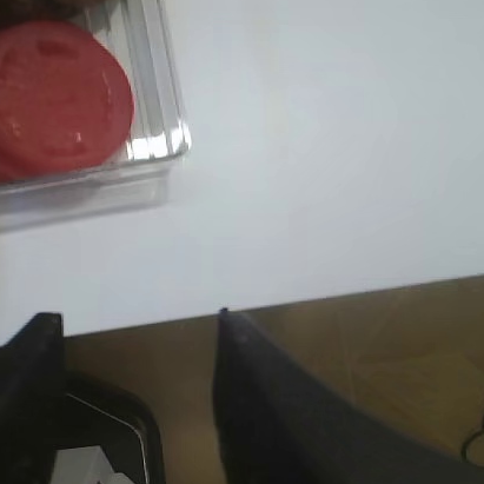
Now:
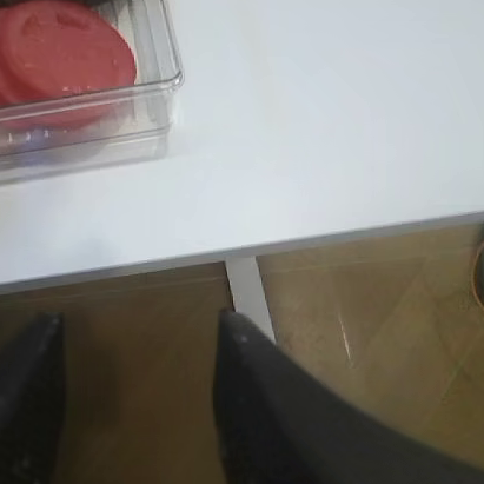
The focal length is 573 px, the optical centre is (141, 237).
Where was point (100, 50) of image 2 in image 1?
[90, 83]
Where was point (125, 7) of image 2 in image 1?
[118, 6]
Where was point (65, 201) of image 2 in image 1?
[57, 256]
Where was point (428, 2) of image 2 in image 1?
[470, 6]
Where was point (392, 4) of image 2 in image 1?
[429, 7]
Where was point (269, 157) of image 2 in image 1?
[275, 206]
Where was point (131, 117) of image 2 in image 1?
[126, 157]
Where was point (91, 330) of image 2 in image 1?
hidden
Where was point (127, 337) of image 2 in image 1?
hidden
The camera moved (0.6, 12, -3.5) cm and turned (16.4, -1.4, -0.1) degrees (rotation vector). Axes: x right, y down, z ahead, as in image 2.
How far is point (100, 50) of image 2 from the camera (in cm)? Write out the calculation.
Same point in image 1: (90, 83)
Lens distortion: small
Without the rotation = (90, 83) rotated by (-16.4, 1.4, 0.1) degrees = (106, 251)
Shift in y = 251 - 50 = 201 px
Pixels from centre = 251 - 237 = 14 px
Depth = (focal length * move down - pixels from centre * move ahead) / shift = (573 * 12 - 14 * (-3.5)) / 201 = (6876 - (-49)) / 201 = 6925 / 201 = 34.5 cm
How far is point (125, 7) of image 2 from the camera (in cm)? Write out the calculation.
Same point in image 1: (118, 6)
Lens distortion: small
Without the rotation = (118, 6) rotated by (-16.4, 1.4, 0.1) degrees = (133, 181)
Shift in y = 181 - 7 = 174 px
Pixels from centre = 181 - 237 = -56 px
Depth = (focal length * move down - pixels from centre * move ahead) / shift = (573 * 12 - (-56) * (-3.5)) / 174 = (6876 - 196) / 174 = 6680 / 174 = 38.4 cm
